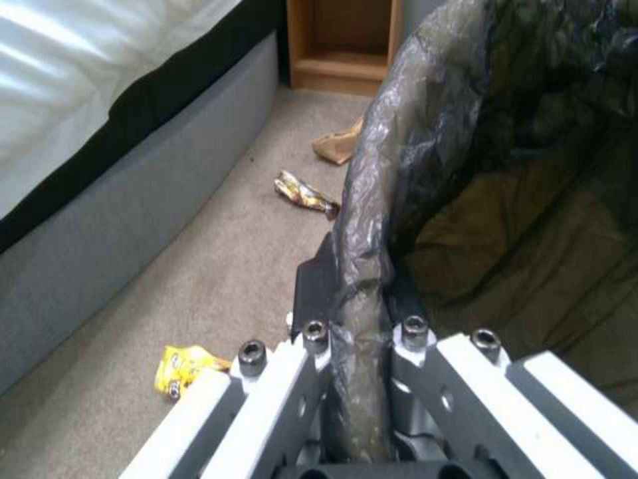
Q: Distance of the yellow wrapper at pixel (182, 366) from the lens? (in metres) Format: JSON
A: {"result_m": 0.513}
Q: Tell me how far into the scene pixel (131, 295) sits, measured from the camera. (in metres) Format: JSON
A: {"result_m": 0.635}
